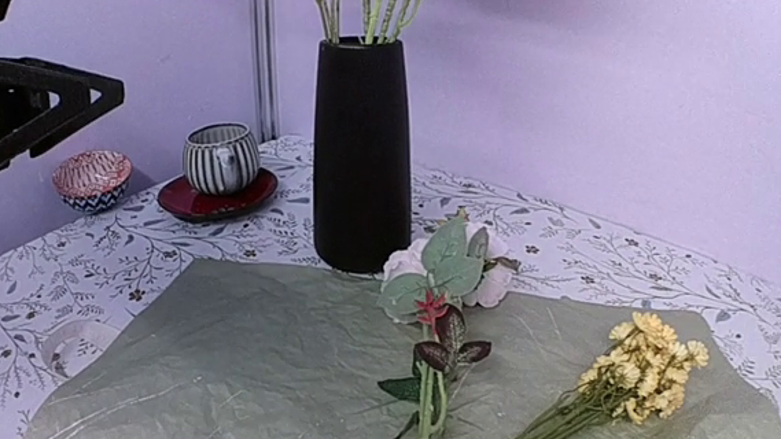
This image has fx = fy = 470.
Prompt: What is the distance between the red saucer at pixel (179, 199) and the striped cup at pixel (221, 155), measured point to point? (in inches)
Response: approx. 4 inches

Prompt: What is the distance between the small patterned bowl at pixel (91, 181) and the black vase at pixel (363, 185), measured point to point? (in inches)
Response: approx. 16 inches

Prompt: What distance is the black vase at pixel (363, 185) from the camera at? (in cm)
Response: approx. 40 centimeters

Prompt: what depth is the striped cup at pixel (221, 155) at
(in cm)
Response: approx. 53 centimeters

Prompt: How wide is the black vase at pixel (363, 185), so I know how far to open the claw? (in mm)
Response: approx. 85 millimeters

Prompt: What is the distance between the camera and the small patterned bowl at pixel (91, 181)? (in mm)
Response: approx. 574 millimeters

